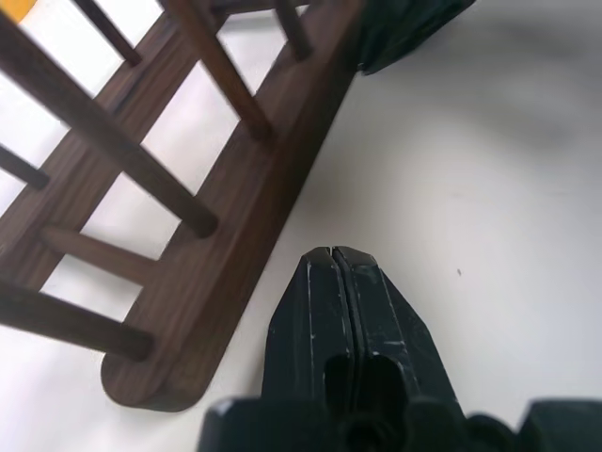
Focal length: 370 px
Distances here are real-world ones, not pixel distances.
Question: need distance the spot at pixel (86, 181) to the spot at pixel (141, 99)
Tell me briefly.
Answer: That's roughly 2.3 inches.

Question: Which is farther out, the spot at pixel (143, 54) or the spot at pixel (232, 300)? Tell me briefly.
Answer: The farther one is the spot at pixel (143, 54).

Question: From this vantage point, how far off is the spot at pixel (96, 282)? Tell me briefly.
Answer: Somewhere near 6.1 inches.

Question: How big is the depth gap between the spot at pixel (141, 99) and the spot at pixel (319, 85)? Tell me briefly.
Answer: Depth difference is 2.8 inches.

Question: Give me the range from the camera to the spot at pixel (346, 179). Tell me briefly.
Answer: The depth is 5.4 inches.

